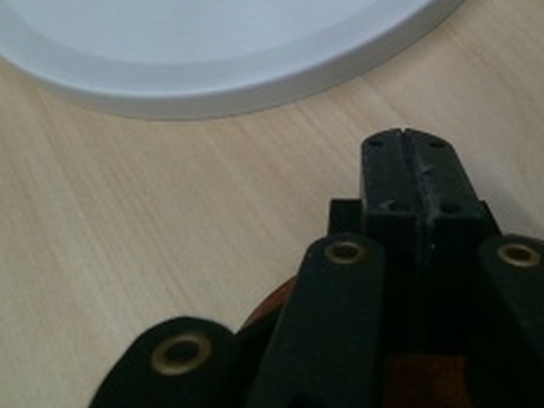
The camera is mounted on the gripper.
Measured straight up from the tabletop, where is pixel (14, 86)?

Its height is 0.0 cm.

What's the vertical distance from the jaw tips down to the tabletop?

The tips are 1.8 cm up.

